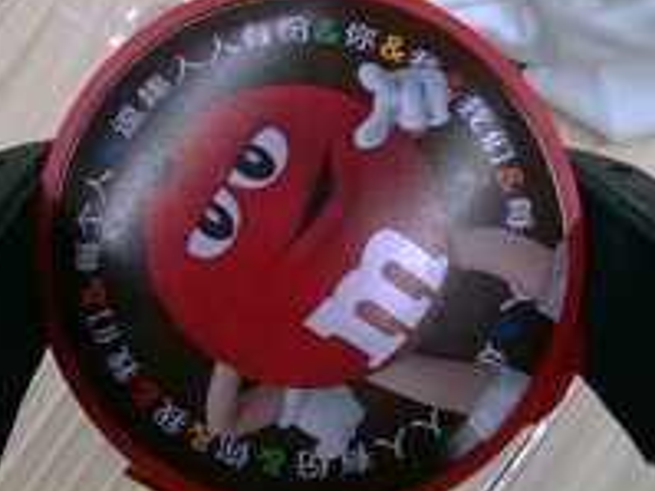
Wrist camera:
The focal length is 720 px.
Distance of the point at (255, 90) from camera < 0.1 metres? Yep
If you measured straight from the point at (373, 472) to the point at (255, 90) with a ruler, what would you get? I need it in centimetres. Measured in 3D, the distance from the point at (373, 472) to the point at (255, 90) is 4.2 centimetres.
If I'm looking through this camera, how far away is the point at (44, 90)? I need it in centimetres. Relative to the camera, the point at (44, 90) sits at a depth of 23.7 centimetres.
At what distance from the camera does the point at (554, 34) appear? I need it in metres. The point at (554, 34) lies at roughly 0.178 metres from the camera.
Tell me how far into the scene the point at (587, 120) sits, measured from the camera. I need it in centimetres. From where the picture was taken, the point at (587, 120) is about 22.5 centimetres away.
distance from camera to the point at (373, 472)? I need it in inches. The point at (373, 472) is at a depth of 3.0 inches.
